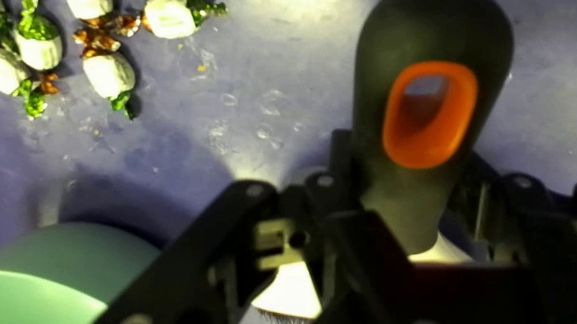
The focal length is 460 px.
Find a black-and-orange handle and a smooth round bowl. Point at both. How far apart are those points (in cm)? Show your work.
Black-and-orange handle: pixel (437, 28), depth: about 10.3 cm
Smooth round bowl: pixel (19, 299), depth: about 33.9 cm
Difference in the image plane: about 29.0 cm
Depth difference = 33.9 - 10.3 = 23.6 cm
Total distance = sqrt(difference in the image plane^2 + depth difference^2) = sqrt(29.0^2 + 23.6^2) = 37.4 cm
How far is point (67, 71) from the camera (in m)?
0.258
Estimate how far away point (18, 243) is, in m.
0.286
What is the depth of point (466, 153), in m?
0.130
